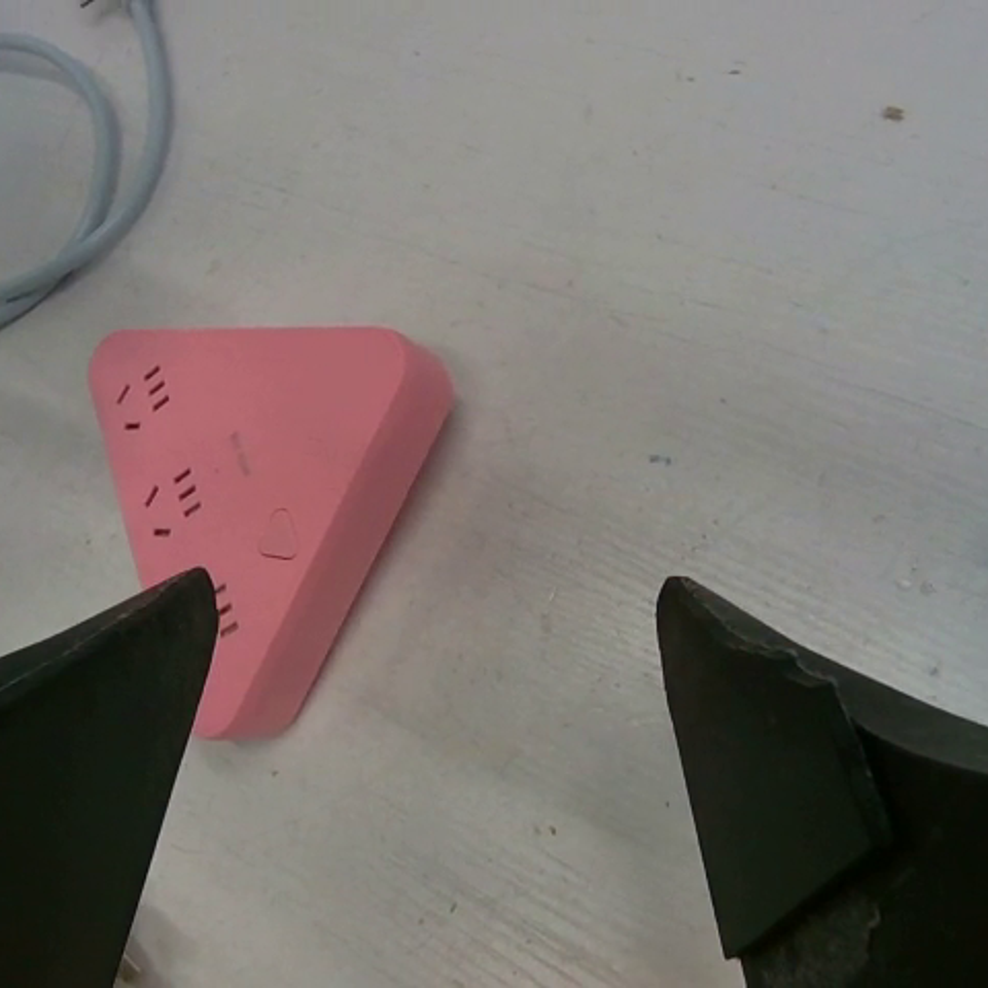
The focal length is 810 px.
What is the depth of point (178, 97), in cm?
35.7
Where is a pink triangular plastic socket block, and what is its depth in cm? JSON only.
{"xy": [268, 451], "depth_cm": 24.6}
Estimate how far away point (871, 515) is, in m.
0.23
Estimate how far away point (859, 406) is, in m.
0.24
